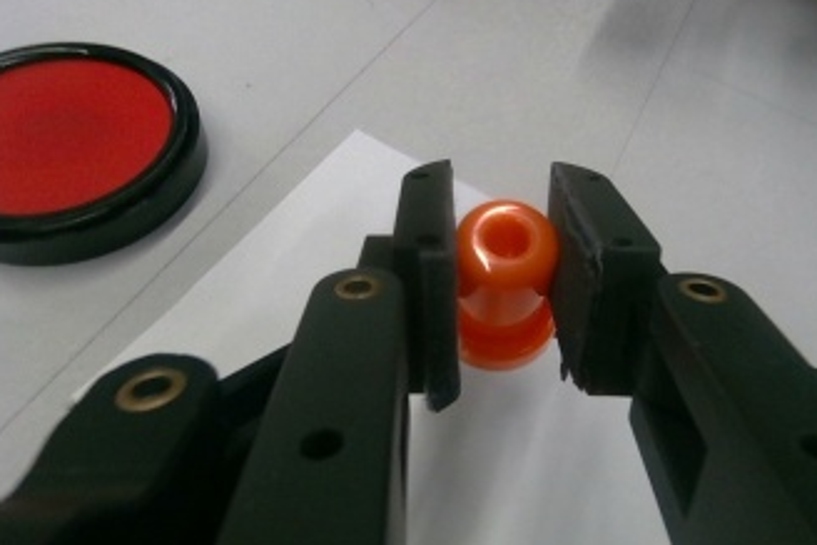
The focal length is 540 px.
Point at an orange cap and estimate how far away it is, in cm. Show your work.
Location: (504, 235)
Edge pixels: (506, 202), (506, 367)
Apparent size = 367 - 202 = 165 px
True size ≈ 3.1 cm
Depth = focal length × true size / apparent size = 540 × 3.1 / 165 = 10.1 cm
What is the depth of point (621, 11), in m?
0.231
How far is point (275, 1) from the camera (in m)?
0.200
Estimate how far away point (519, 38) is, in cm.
21.0
